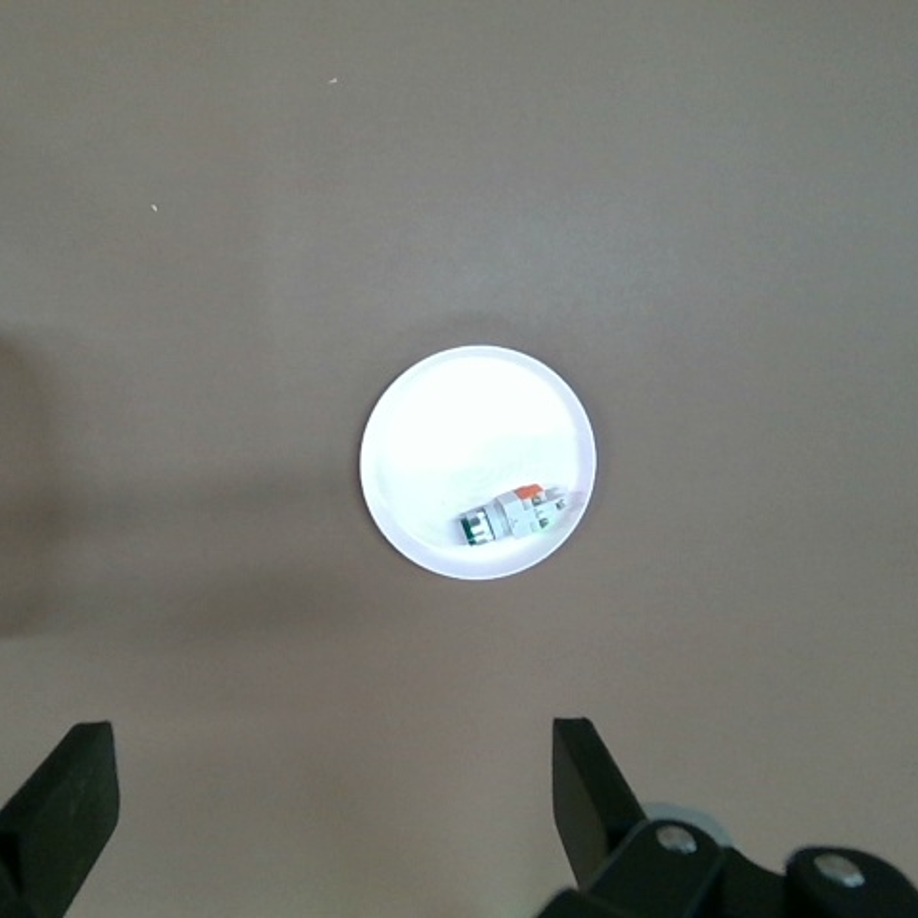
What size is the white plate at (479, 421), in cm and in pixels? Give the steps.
Real span ≈ 18.6 cm
Edges: (360, 462), (595, 462)
Span in the image = 595 − 360 = 235 px
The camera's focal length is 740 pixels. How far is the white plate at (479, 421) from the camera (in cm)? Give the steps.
Distance = focal length × real span / span in the image = 740 × 18.6 / 235 = 58.6 cm
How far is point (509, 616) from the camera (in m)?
0.61
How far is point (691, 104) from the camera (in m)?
0.56
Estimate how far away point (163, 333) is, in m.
0.58
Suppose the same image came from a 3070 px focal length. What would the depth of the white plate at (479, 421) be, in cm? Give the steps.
Distance = focal length × real span / span in the image = 3070 × 18.6 / 235 = 243.0 cm
